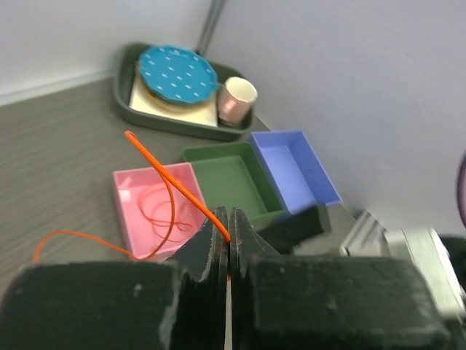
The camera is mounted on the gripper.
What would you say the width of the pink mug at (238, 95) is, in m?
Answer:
0.082
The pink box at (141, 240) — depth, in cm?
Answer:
53.9
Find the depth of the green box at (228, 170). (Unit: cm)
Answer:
71.0
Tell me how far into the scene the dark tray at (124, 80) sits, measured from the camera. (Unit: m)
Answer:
0.683
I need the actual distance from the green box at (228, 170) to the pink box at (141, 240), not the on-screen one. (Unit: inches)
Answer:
10.7
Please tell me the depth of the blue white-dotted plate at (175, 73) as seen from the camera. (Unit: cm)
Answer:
72.6
